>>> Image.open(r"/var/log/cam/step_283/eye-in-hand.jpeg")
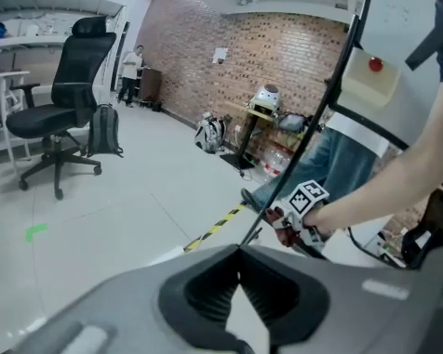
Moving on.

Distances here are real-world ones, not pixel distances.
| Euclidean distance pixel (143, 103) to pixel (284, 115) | 11.5 feet. |
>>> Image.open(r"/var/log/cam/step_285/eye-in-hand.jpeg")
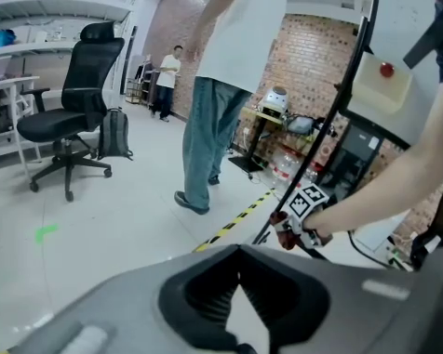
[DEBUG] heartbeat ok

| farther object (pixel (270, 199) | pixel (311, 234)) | Pixel (270, 199). |
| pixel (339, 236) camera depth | 3.3 feet. |
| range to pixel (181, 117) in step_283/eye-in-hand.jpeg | 9.2 feet. |
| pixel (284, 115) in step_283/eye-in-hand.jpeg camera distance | 4.2 feet. |
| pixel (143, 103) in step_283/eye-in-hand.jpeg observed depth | 10.4 feet. |
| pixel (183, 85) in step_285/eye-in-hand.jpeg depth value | 9.3 feet. |
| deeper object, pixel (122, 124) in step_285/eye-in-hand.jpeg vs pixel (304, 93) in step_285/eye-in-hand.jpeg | Pixel (304, 93) in step_285/eye-in-hand.jpeg. |
